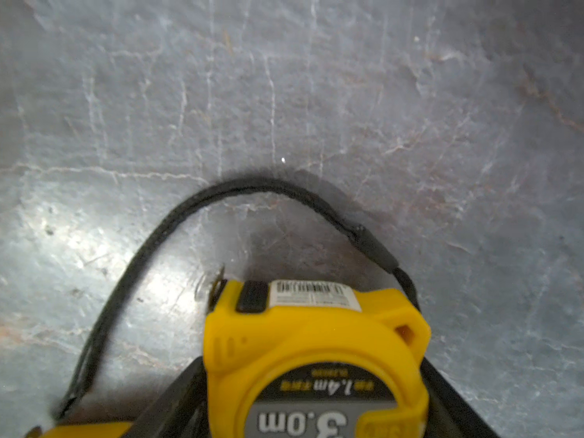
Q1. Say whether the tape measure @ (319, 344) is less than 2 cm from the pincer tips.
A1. No

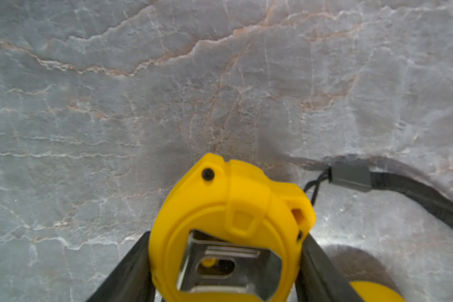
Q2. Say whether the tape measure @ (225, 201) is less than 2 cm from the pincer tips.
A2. No

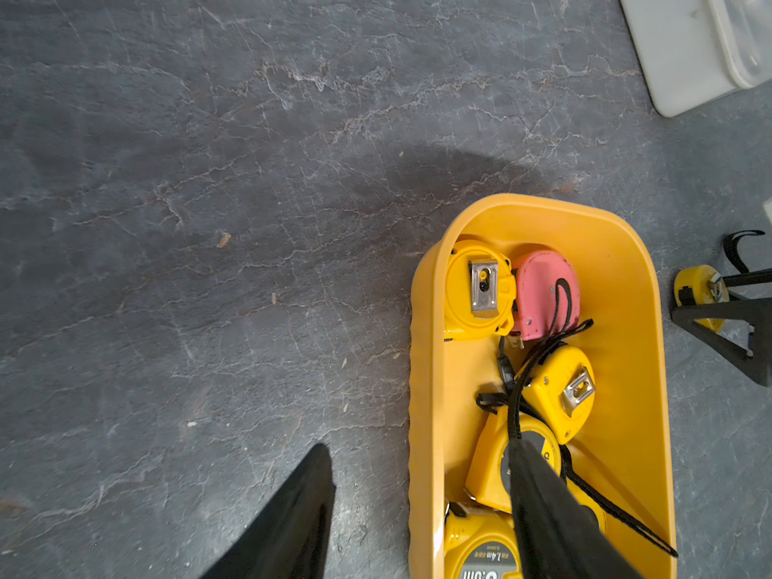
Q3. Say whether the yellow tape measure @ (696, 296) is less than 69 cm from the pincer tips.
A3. Yes

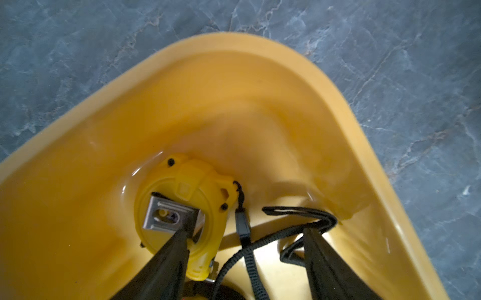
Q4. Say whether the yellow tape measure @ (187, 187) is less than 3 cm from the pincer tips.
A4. No

